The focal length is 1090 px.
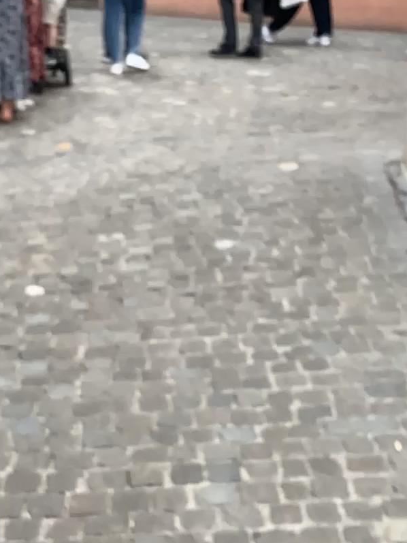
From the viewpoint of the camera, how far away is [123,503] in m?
2.61

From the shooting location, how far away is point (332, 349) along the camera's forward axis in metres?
3.44

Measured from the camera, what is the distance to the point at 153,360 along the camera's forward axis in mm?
3402

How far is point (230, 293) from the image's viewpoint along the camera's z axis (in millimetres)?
3927

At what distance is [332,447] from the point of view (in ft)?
9.34

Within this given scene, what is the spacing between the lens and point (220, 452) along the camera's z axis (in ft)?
9.29

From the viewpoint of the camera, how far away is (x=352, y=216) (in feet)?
15.6
